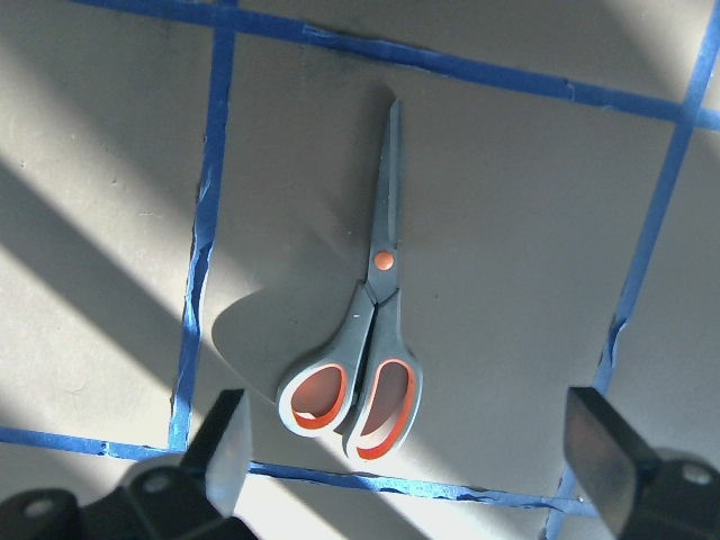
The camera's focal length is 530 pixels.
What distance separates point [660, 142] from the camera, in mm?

Point [660, 142] sits about 270 mm away.

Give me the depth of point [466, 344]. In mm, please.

Point [466, 344] sits about 293 mm away.

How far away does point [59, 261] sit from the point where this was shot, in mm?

Its depth is about 269 mm.

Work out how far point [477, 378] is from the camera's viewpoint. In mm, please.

Around 299 mm.

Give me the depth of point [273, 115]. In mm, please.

It's roughly 256 mm from the lens.

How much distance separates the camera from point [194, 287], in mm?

Its depth is about 276 mm.

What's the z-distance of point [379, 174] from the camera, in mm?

About 264 mm.

